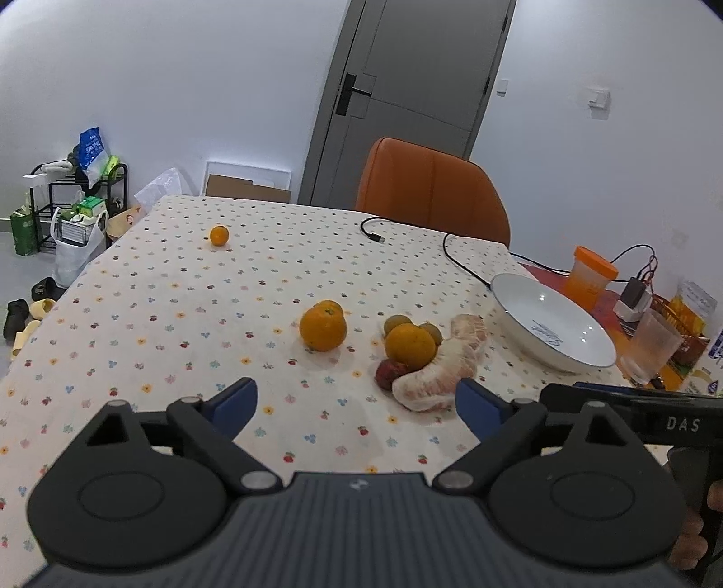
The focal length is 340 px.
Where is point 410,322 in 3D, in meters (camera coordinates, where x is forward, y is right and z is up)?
(0.306, 0.047, -0.019)

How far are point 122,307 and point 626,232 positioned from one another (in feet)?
3.949

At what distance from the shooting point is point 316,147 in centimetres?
154.1

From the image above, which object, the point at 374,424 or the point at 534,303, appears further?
the point at 534,303

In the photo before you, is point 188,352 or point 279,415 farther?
point 188,352

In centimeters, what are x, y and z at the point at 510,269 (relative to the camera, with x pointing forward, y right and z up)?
(59.3, 28.8, 6.1)

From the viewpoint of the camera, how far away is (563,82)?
0.983 meters

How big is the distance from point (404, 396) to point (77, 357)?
0.250 metres

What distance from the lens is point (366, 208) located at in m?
0.625

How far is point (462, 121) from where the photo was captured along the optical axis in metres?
1.584

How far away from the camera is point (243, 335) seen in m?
0.262

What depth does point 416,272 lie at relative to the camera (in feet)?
1.484

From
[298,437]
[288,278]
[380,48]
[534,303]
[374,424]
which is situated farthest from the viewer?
[380,48]

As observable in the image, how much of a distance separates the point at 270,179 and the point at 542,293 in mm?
1460

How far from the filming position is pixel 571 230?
40.57 inches

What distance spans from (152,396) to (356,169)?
1.643 meters

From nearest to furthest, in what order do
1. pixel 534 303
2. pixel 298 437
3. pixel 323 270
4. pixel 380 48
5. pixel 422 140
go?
pixel 298 437
pixel 323 270
pixel 534 303
pixel 380 48
pixel 422 140

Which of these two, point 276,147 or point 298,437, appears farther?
point 276,147

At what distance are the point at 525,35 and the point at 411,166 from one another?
1.371 meters

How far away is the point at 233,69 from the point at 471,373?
5.500 ft

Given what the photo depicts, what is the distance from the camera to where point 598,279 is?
0.493m

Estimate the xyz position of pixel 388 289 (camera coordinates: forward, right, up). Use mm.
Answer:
(393, 34, 15)

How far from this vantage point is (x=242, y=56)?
121.6 centimetres
